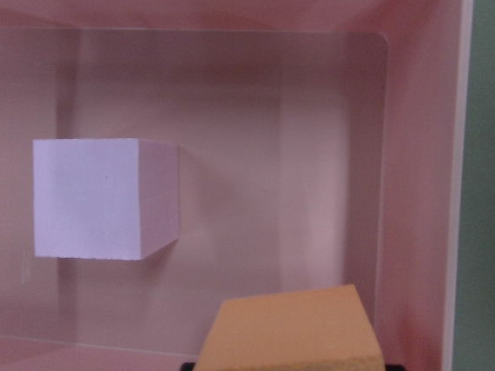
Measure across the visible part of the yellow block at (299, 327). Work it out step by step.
Actual span: about 5.8 cm
Opposite edges: (212, 327), (372, 327)
Apparent span = 372 - 212 = 160 px
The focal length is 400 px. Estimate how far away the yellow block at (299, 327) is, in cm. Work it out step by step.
Distance from the camera = focal length * actual span / apparent span = 400 * 5.8 / 160 = 14.5 cm
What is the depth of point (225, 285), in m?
0.269
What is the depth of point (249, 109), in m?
0.265
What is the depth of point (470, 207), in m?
0.254
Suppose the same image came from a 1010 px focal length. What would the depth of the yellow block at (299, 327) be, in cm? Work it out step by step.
Distance from the camera = focal length * actual span / apparent span = 1010 * 5.8 / 160 = 36.6 cm
